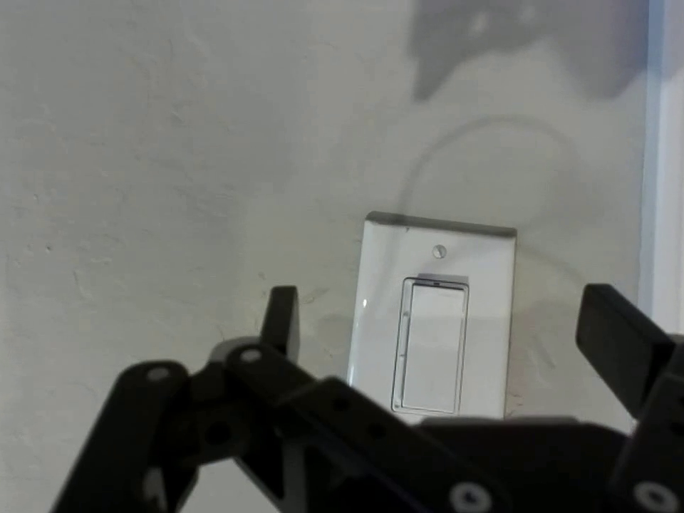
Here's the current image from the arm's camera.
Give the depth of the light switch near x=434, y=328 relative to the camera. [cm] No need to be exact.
26

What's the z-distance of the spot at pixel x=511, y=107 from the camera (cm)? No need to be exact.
29

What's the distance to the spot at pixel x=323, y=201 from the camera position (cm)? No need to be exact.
28

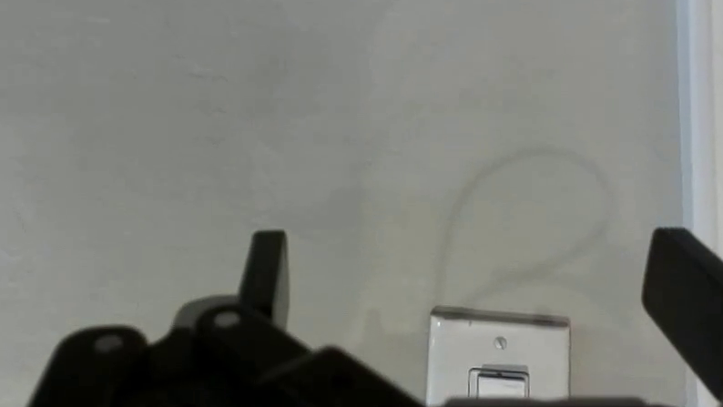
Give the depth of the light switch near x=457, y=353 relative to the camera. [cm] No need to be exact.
38

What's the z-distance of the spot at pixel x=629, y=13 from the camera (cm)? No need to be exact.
43

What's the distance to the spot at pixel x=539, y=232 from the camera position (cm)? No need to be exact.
40

